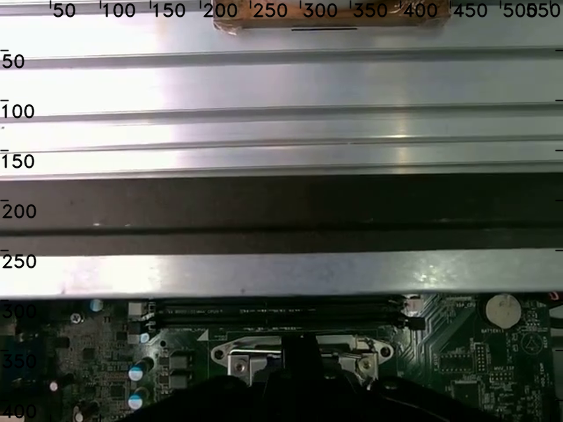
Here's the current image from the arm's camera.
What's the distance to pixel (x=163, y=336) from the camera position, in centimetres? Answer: 20 centimetres
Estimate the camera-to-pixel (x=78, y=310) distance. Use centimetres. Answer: 20 centimetres
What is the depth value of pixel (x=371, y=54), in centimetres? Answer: 24 centimetres
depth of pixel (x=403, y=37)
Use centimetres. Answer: 24 centimetres
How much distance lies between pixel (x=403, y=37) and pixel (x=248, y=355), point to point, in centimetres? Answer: 23 centimetres
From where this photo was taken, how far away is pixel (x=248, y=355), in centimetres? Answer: 19 centimetres
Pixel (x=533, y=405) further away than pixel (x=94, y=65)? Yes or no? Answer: no
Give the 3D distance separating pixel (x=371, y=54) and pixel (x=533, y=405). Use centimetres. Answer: 23 centimetres
